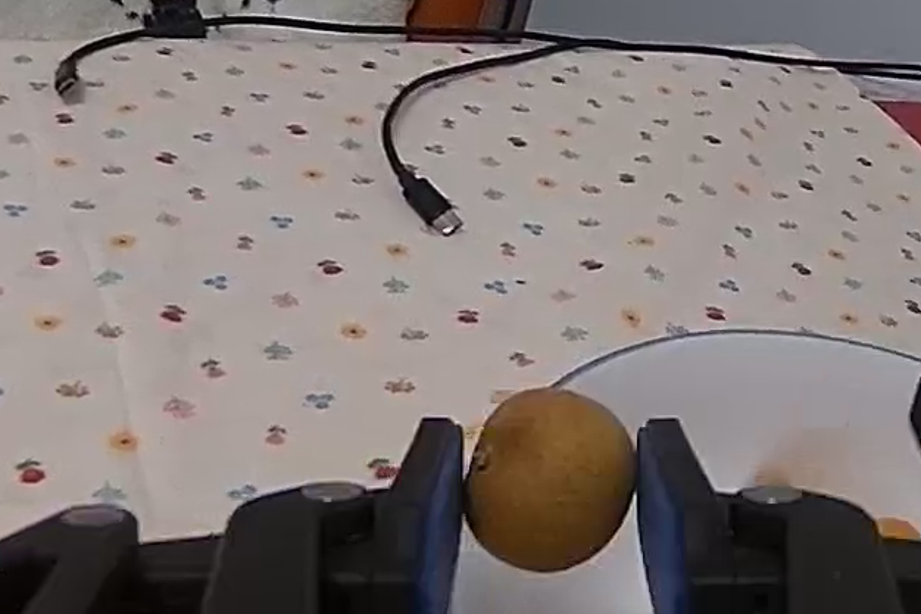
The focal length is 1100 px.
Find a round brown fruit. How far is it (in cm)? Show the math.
Pixel: (553, 454)
Edges: (523, 568), (578, 395)
Size in pixels = sqrt((578 - 523)**2 + (568 - 395)**2) = 182 px
Real size ~ 2.5 cm
Distance = focal length * real size / size in pixels = 1100 * 2.5 / 182 = 15.1 cm
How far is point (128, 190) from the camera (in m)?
0.346
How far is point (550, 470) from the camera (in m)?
0.144
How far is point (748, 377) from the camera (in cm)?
28.4
